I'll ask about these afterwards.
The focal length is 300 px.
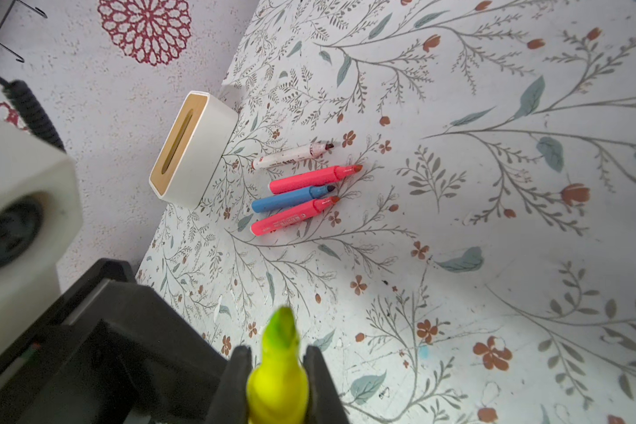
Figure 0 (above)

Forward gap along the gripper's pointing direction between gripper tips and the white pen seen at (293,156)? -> 0.257 m
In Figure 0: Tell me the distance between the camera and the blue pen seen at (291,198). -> 0.316 m
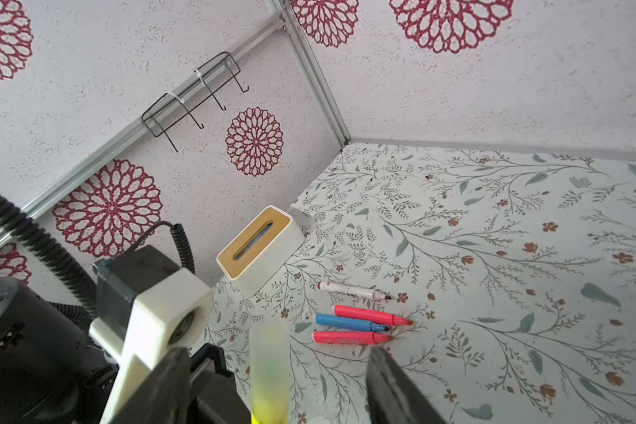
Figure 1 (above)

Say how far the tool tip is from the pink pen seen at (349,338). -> 0.377 m
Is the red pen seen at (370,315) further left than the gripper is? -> no
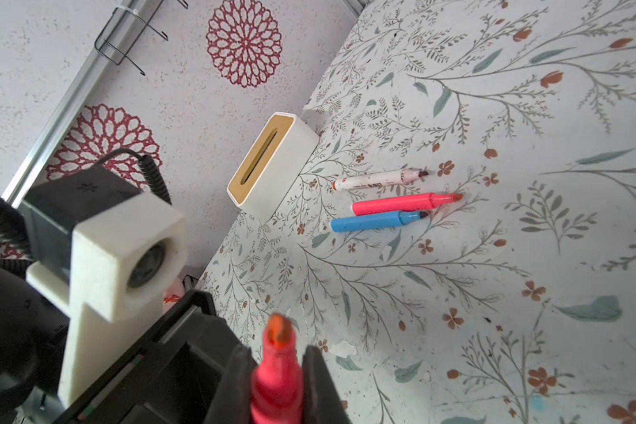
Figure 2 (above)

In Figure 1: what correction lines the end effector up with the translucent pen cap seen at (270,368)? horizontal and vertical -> left 0.002 m, then down 0.016 m
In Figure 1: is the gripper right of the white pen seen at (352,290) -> no
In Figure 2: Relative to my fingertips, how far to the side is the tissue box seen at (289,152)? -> right 0.025 m
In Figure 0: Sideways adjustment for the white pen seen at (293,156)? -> right 0.021 m
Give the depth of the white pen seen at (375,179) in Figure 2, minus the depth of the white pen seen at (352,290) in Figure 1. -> -0.137 m
